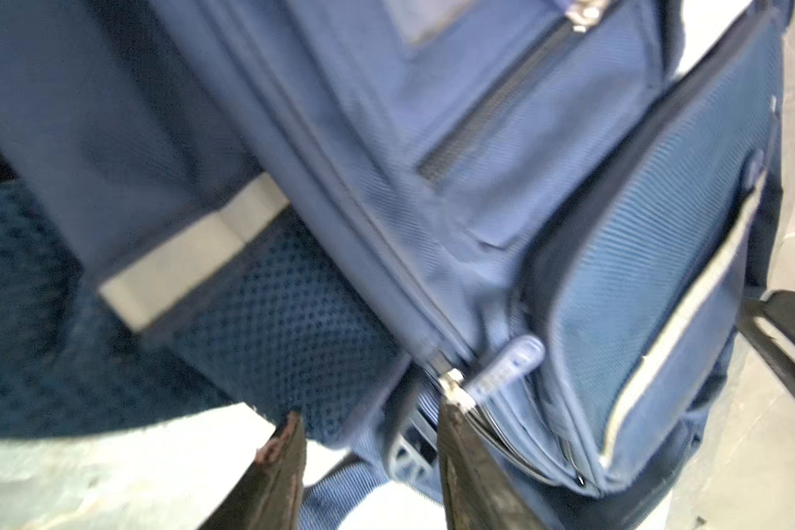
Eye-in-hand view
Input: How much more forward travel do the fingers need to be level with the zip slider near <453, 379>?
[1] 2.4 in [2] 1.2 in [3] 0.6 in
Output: [3]
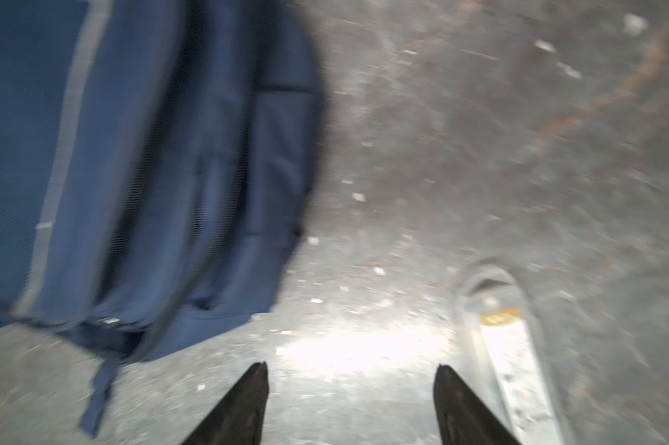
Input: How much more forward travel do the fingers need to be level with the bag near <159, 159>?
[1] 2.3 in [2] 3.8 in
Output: [2]
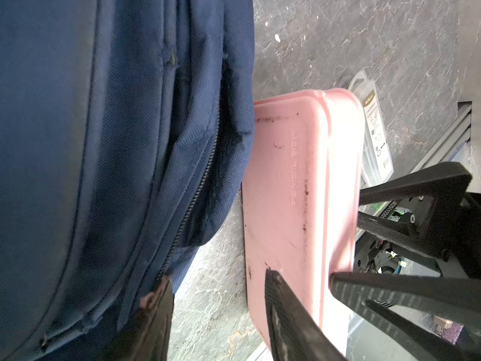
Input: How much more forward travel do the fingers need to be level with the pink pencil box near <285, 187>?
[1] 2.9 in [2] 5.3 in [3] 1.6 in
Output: [3]
